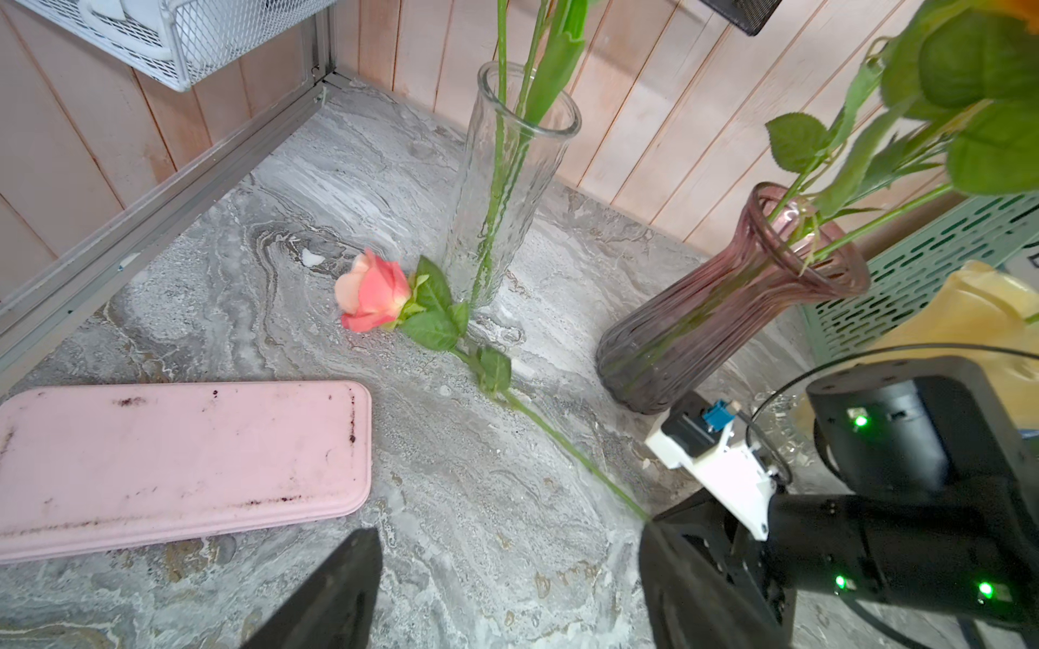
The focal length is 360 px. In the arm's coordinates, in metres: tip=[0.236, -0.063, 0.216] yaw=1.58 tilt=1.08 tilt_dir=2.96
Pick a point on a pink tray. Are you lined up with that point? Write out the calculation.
Pink tray: pixel (169, 465)
Spot straight below the gripper: (411, 569)
Error right in the image ≈ -0.156 m
Error up in the image ≈ 0.047 m
Image right, in the arm's axes = (cos(yaw), sin(yaw)) = (cos(1.58), sin(1.58)) = (-0.009, 1.000)
Image up, in the arm's axes = (-sin(yaw), cos(yaw)) = (-1.000, -0.009)
Move = error right · image right + error up · image up = -0.156 · (-0.009, 1.000) + 0.047 · (-1.000, -0.009) = (-0.046, -0.156) m
Goal = tip + move = (0.236, -0.063) + (-0.046, -0.156) = (0.190, -0.219) m
Distance to move = √((-0.046)² + (-0.156)²) = 0.163 m
Lined up (within 0.02 m)? 0.163 ≥ 0.02, so no
